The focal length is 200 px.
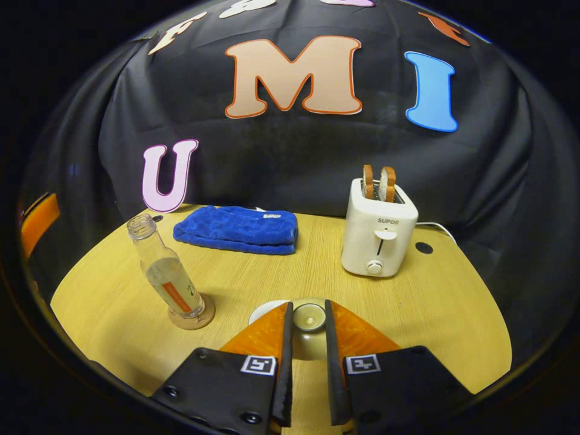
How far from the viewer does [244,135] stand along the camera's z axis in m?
0.536

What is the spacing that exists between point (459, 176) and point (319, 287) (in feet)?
1.727

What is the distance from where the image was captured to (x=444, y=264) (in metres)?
0.354

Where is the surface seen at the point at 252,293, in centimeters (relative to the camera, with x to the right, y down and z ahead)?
(-7.4, 16.1, 33.4)

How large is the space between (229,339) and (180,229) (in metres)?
0.368

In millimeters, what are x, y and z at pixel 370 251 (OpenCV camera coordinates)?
(146, 70, 325)

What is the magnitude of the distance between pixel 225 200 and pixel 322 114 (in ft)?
1.522

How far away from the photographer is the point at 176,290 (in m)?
0.229

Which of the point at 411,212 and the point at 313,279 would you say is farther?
the point at 313,279

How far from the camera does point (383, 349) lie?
68 mm

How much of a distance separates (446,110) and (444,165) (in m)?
0.191

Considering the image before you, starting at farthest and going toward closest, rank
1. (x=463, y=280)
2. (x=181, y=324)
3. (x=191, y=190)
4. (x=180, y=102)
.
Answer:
(x=191, y=190)
(x=180, y=102)
(x=463, y=280)
(x=181, y=324)

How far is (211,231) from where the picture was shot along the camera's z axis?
486mm

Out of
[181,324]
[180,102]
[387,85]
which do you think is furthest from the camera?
[180,102]

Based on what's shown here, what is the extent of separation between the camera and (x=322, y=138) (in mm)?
496

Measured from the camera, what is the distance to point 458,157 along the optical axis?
0.368m

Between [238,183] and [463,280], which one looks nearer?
[463,280]

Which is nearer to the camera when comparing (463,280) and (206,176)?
(463,280)

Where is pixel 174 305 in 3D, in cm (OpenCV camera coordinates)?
(-18.7, 15.2, 23.5)

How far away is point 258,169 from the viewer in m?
0.597

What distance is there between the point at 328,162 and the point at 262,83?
330 mm

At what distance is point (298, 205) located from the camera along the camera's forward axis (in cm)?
63.2

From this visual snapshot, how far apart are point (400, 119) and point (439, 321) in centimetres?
55.1
